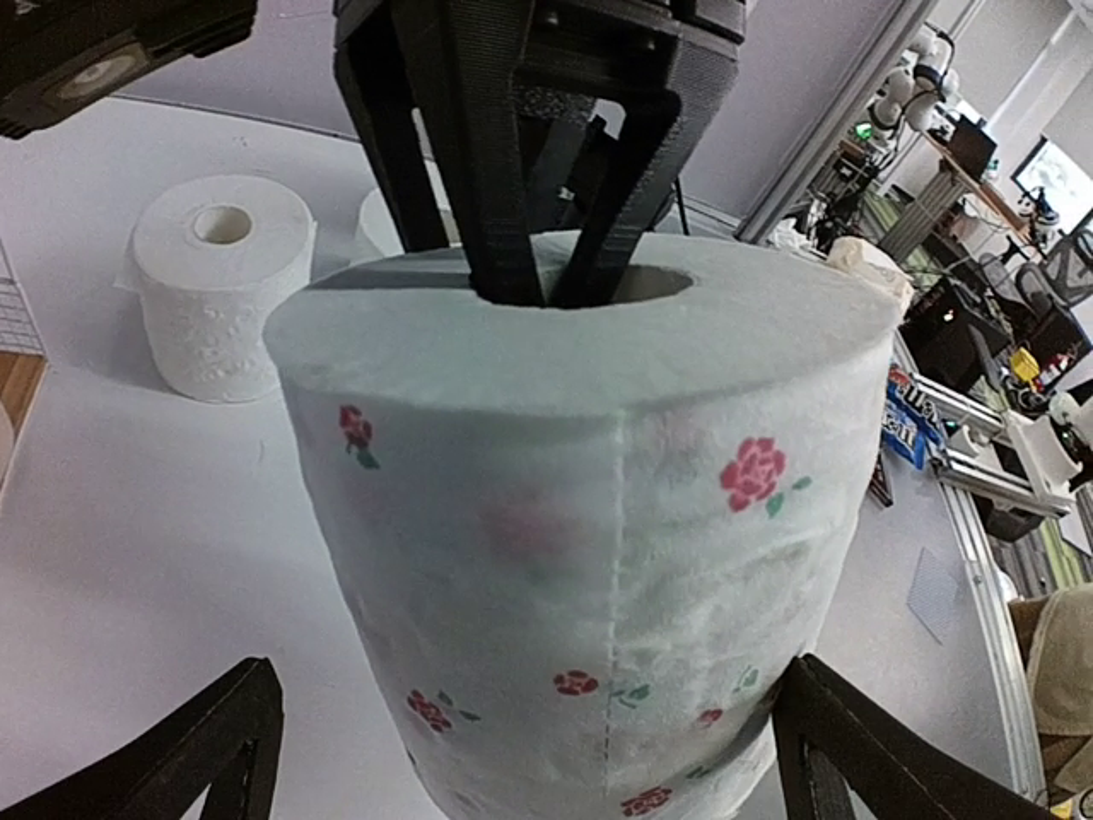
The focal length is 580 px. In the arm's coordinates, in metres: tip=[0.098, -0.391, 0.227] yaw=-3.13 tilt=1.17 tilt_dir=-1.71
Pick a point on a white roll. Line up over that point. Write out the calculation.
White roll: at (222, 248)
Where the gripper would land: (529, 700)
Offset right in the picture ~ -0.141 m
Offset up in the picture ~ 0.227 m
Picture right, in the arm's axes = (cos(yaw), sin(yaw)) = (cos(-3.13), sin(-3.13)) = (-1.000, -0.012)
Picture up, in the arm's axes = (-sin(yaw), cos(yaw)) = (0.012, -1.000)
Move = offset right * picture right + offset up * picture up = -0.141 * (-1.000, -0.012) + 0.227 * (0.012, -1.000) = (0.144, -0.225) m
Goal = tip + move = (0.098, -0.391) + (0.144, -0.225) = (0.242, -0.616) m
Distance to move = sqrt(0.144**2 + (-0.225)**2) = 0.267 m
Lined up to begin with (within 0.02 m)? 0.267 >= 0.02, so no
